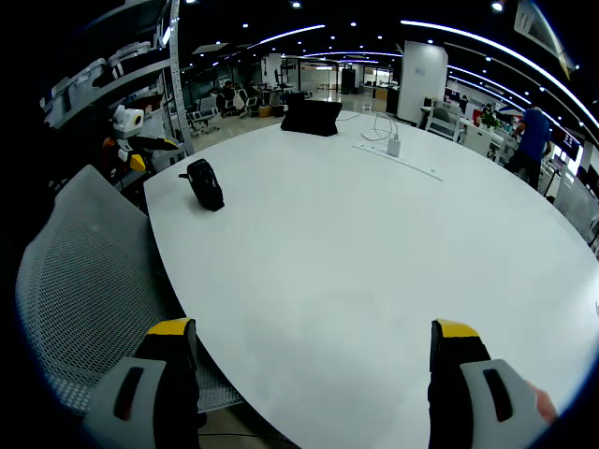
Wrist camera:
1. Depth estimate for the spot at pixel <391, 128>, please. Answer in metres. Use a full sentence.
The camera sees the spot at pixel <391, 128> at a depth of 0.760 m.
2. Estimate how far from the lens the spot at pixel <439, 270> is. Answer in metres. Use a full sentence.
Relative to the camera, the spot at pixel <439, 270> sits at a depth of 0.238 m.
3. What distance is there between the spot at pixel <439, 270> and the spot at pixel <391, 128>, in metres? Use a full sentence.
In the real scene, the spot at pixel <439, 270> and the spot at pixel <391, 128> are separated by 0.761 m, point to point.
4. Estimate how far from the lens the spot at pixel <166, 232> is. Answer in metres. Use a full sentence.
In camera coordinates, the spot at pixel <166, 232> has a depth of 0.314 m.
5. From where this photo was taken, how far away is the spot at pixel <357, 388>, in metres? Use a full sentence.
The distance between the lens and the spot at pixel <357, 388> is 0.143 m.
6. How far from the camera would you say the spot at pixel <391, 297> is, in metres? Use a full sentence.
From the lens, the spot at pixel <391, 297> is about 0.216 m away.
